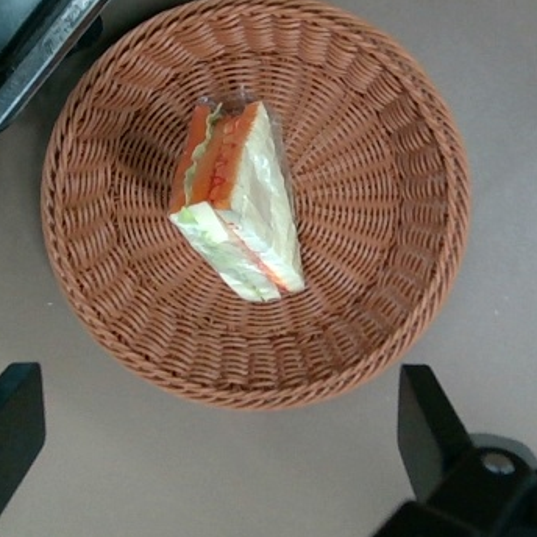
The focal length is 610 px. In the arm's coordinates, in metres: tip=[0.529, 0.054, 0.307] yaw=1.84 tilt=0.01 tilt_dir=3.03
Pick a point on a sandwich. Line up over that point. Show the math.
Sandwich: pixel (236, 203)
Spot straight below the gripper: (246, 223)
Offset right in the picture ~ -0.005 m
Offset up in the picture ~ 0.014 m
Picture right, in the arm's axes = (cos(yaw), sin(yaw)) = (cos(1.84), sin(1.84)) = (-0.266, 0.964)
Picture up, in the arm's axes = (-sin(yaw), cos(yaw)) = (-0.964, -0.266)
Move = offset right * picture right + offset up * picture up = -0.005 * (-0.266, 0.964) + 0.014 * (-0.964, -0.266) = (-0.012, -0.009) m
Goal = tip + move = (0.529, 0.054) + (-0.012, -0.009) = (0.517, 0.045) m
Distance to move = sqrt((-0.012)**2 + (-0.009)**2) = 0.015 m
Lined up before moving (within 0.02 m)? 0.015 < 0.02, so yes
